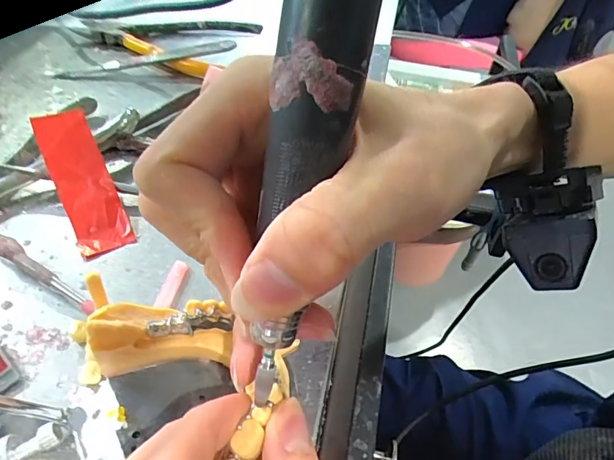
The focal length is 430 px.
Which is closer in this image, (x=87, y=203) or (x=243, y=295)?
(x=243, y=295)

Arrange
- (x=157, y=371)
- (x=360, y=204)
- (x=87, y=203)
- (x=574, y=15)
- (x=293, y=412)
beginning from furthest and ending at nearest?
1. (x=574, y=15)
2. (x=87, y=203)
3. (x=157, y=371)
4. (x=293, y=412)
5. (x=360, y=204)

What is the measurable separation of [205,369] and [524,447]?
1.151ft

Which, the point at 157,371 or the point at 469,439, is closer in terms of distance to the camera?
the point at 157,371

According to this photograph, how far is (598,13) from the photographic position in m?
0.875

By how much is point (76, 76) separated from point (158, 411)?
27.2 cm

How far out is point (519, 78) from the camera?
181 mm

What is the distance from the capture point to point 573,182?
0.582 ft

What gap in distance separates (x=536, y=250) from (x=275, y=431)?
0.123 meters

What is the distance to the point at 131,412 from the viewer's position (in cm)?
14.8

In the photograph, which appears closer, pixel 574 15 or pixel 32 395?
pixel 32 395

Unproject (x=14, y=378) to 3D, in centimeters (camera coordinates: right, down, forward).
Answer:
(-11.3, 5.7, 16.7)

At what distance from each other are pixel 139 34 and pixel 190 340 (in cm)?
31.5

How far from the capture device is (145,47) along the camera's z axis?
1.114ft

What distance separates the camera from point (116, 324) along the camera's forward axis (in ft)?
0.475

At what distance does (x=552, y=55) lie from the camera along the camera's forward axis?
0.946 meters

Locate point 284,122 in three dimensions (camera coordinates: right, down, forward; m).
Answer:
(-0.005, -0.027, 0.108)

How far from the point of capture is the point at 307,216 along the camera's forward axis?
9.8 centimetres

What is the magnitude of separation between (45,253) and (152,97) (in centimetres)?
15.1

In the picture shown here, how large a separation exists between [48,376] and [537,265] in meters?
0.200

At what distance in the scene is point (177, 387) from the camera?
0.156 metres

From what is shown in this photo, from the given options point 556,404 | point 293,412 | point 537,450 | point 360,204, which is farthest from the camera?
point 556,404

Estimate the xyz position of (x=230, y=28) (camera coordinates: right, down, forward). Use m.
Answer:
(-0.068, -0.179, 0.386)
